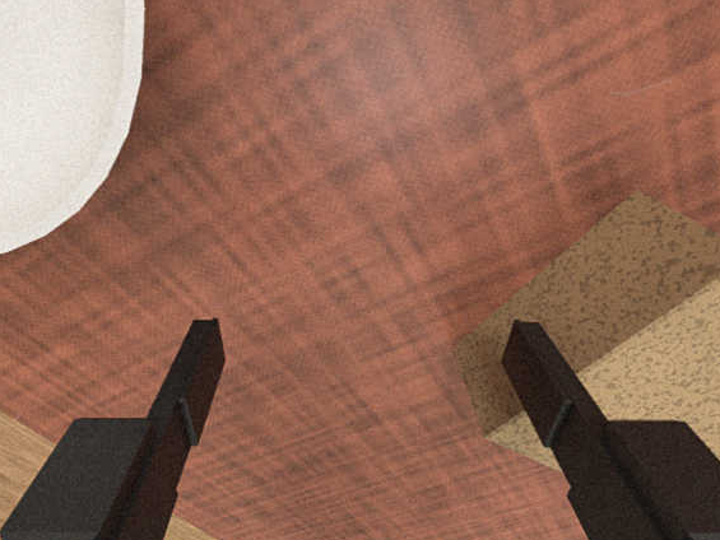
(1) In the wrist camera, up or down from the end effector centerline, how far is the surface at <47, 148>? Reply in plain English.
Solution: 6cm up.
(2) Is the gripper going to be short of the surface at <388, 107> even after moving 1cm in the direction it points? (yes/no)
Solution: yes
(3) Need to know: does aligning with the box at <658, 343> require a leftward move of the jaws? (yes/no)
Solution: no
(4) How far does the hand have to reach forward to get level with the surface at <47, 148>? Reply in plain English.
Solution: 1cm from the fingertips.
